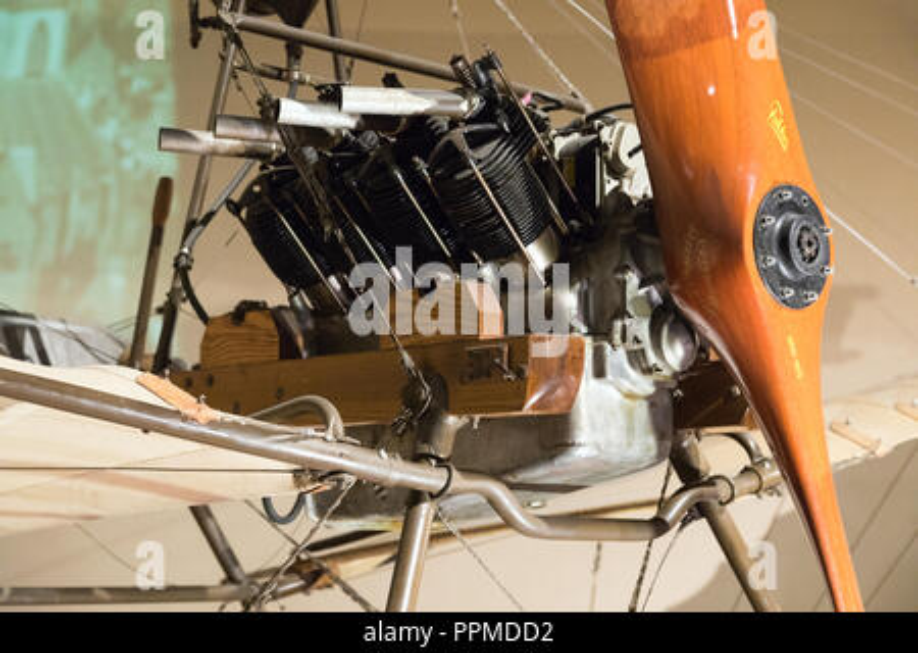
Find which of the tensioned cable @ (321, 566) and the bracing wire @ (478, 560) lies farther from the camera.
tensioned cable
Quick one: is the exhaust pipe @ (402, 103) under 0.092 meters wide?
Yes.
